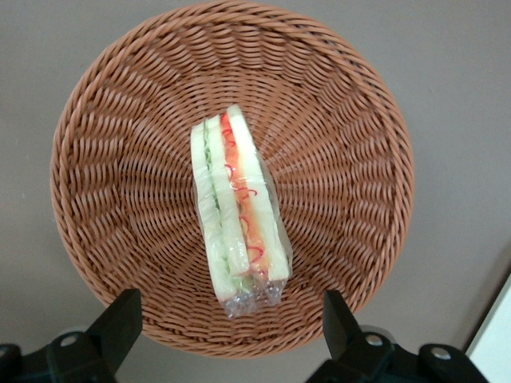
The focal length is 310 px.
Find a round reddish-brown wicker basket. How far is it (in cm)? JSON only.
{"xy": [350, 159], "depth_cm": 28.4}
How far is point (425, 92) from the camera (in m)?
0.286
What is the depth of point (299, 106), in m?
0.275
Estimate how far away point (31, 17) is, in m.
0.270
